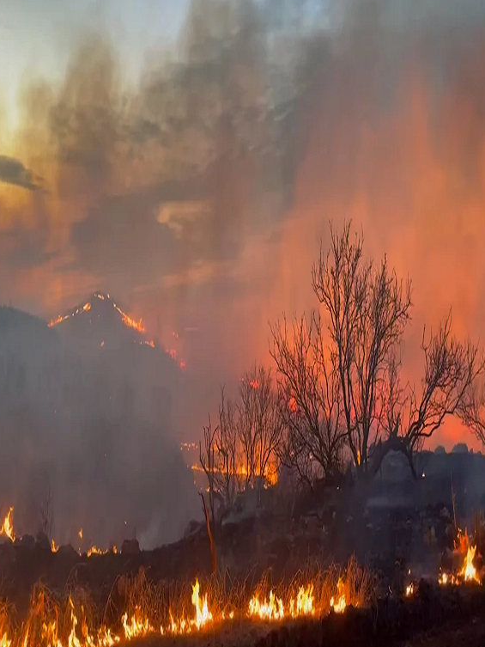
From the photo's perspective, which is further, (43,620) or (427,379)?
(427,379)

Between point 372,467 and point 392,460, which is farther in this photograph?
point 392,460

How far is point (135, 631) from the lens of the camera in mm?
8858

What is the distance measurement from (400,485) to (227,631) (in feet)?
42.6

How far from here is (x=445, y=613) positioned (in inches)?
419

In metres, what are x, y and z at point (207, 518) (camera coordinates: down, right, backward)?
(4.66, -0.84, -13.90)

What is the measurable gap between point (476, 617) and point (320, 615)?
10.8 ft

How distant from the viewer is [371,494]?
18.9m

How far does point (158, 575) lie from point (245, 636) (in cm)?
1044

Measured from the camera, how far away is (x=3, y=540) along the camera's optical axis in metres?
55.1

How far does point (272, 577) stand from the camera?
13.8 m

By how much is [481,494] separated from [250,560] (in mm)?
8627

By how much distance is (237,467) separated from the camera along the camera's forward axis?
37.5 m

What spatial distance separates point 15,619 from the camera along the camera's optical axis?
12.3m

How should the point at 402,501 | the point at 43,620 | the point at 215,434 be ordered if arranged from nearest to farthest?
1. the point at 43,620
2. the point at 402,501
3. the point at 215,434

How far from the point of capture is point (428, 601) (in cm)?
1071

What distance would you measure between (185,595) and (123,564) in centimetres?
1081

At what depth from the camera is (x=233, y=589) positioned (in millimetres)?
11657

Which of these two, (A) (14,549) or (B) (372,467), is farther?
(A) (14,549)

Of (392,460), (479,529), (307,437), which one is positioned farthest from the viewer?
(392,460)

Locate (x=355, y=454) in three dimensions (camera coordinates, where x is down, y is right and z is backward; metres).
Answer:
(4.49, 3.86, -19.83)

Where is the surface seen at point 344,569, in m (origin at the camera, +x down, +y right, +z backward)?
(5.84, 2.42, -13.75)

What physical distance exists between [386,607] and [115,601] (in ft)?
20.2
